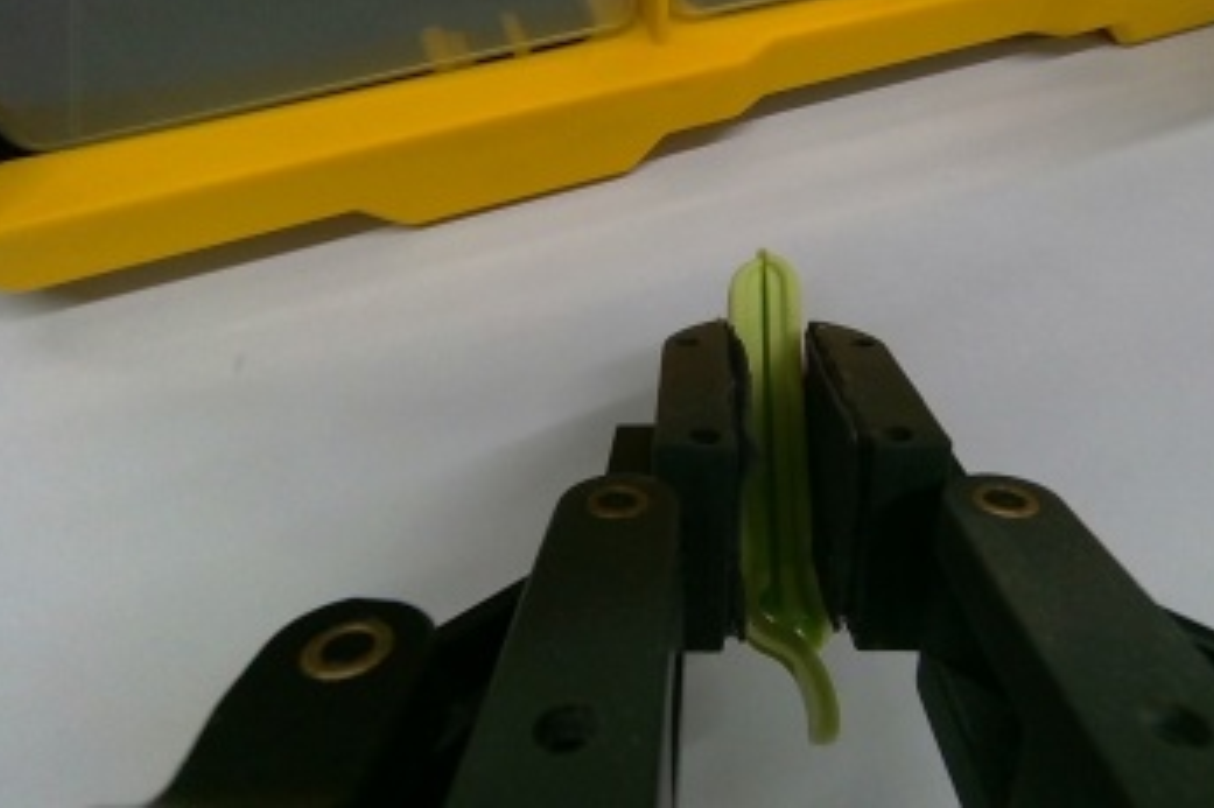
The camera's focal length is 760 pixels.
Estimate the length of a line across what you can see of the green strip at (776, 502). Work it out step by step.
Physical size ≈ 6.0 cm
Edge pixels: (754, 261), (792, 672)
Size in the image = √((792 - 754)² + (672 - 261)²) = 413 px
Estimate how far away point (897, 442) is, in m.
0.079
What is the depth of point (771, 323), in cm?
11.2
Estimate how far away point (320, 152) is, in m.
0.133
